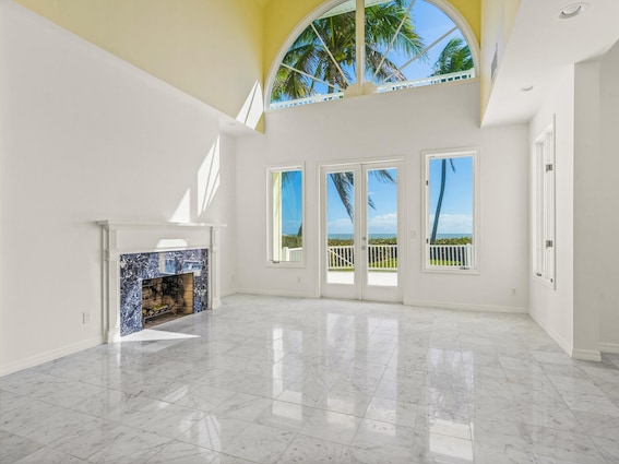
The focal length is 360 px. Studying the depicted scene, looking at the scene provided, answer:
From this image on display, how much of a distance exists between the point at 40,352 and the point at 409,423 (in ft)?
10.7

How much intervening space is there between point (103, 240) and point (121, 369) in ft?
4.79

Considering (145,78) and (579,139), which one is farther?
(145,78)

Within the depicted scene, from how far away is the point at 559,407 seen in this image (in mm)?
2441

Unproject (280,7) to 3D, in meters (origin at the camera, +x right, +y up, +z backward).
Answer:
(-0.56, 4.22, -6.71)

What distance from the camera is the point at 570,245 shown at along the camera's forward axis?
11.5 ft

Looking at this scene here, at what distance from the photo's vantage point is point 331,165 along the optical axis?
6.33 m

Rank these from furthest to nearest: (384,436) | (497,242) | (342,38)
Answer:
1. (342,38)
2. (497,242)
3. (384,436)

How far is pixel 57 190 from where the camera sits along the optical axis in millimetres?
3426

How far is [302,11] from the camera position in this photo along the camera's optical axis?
650 centimetres

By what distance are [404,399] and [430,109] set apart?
4.57 metres

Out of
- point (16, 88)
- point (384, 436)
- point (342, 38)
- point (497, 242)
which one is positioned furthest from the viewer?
point (342, 38)

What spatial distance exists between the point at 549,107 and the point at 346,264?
143 inches

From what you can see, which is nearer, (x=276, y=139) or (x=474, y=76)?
(x=474, y=76)

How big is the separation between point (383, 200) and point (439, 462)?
456 centimetres

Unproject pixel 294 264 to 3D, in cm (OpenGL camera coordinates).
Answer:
(-28, -60, -655)

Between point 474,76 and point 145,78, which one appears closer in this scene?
point 145,78

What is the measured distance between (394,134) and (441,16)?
198cm

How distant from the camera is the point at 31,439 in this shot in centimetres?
205

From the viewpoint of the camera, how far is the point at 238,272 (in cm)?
693

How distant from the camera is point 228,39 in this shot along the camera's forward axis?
18.9 ft

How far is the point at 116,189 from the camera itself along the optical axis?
4053 millimetres

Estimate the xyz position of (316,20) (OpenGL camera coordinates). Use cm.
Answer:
(11, 384, -649)
